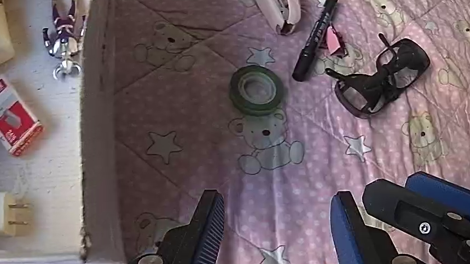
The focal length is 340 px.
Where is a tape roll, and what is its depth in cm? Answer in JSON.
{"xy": [256, 91], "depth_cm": 30.6}
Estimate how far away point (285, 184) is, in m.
0.271
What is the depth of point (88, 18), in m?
0.147
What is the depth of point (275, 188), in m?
0.266
